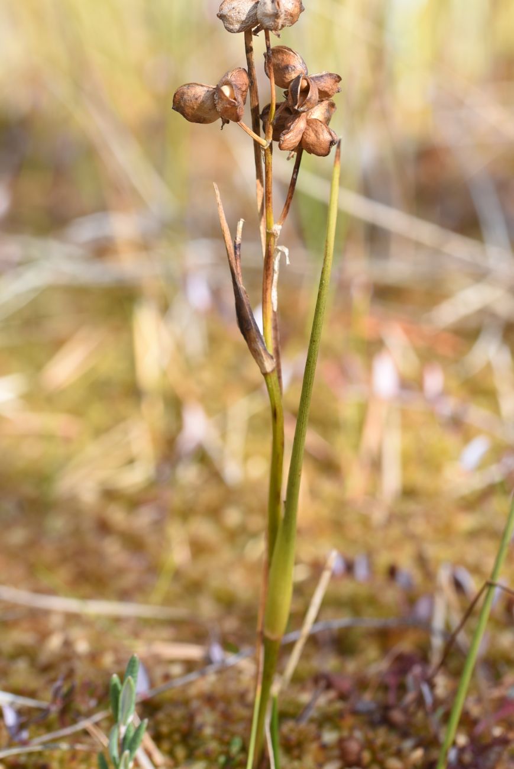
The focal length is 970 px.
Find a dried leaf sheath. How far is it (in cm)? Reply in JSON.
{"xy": [243, 299], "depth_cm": 15.9}
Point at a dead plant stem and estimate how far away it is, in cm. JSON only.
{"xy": [255, 131], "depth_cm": 15.8}
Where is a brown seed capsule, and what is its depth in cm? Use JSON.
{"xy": [232, 94], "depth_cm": 15.0}
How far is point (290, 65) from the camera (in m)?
0.153
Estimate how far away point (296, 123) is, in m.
0.151
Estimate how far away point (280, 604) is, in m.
0.175
